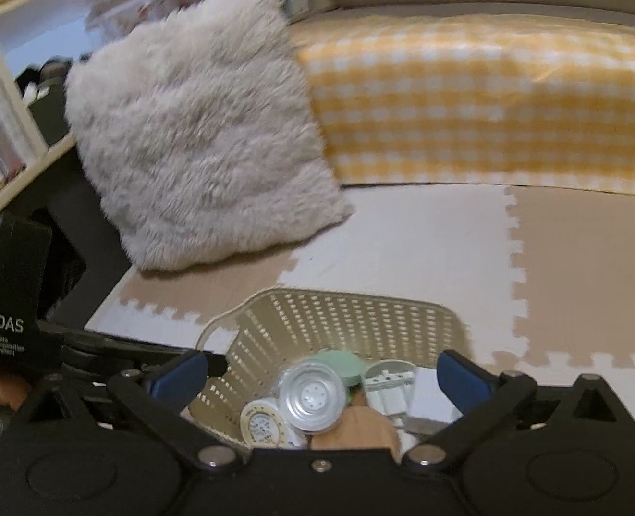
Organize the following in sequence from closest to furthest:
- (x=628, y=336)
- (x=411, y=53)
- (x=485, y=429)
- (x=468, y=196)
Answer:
(x=485, y=429) < (x=628, y=336) < (x=411, y=53) < (x=468, y=196)

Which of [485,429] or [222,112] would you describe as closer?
[485,429]

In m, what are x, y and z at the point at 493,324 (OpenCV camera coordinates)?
(0.174, 0.065, 0.320)

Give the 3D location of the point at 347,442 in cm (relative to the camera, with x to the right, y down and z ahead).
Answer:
(2.1, 13.3, 23.4)

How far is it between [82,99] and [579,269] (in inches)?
26.82

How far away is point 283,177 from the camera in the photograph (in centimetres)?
44.4

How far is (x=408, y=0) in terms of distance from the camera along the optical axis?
3.739ft

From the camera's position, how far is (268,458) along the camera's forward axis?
0.180ft

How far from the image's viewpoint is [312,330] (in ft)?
1.076

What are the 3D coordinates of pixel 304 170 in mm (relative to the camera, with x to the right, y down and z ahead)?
(-18, -116, 465)

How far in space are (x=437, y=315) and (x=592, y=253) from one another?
0.846ft

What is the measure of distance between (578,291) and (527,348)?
0.097 m

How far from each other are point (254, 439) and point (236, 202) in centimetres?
28.9

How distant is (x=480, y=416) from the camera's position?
65mm

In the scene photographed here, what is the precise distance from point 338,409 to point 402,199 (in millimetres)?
353

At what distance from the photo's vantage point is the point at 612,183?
38.6 cm

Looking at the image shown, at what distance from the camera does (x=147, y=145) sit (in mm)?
403

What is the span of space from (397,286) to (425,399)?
0.568 feet

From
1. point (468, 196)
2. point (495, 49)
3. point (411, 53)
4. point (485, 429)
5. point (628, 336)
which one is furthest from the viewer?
point (468, 196)

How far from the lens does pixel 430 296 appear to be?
372 millimetres

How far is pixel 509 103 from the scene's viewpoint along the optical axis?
370mm

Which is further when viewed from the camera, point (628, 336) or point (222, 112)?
point (222, 112)

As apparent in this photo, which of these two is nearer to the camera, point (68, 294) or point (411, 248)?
point (411, 248)
